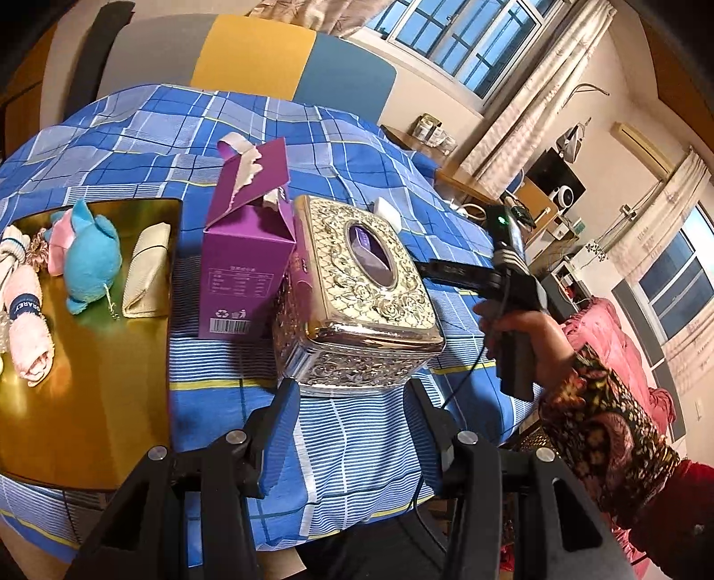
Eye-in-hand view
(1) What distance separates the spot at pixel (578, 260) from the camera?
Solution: The spot at pixel (578, 260) sits about 204.4 centimeters away.
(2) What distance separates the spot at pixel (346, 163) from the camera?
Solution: The spot at pixel (346, 163) sits about 60.8 centimeters away.
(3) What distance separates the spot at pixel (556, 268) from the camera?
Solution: The spot at pixel (556, 268) sits about 214.3 centimeters away.
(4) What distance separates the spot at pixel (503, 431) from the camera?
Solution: The spot at pixel (503, 431) sits about 32.3 centimeters away.
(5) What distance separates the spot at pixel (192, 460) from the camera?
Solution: The spot at pixel (192, 460) sits about 6.7 centimeters away.
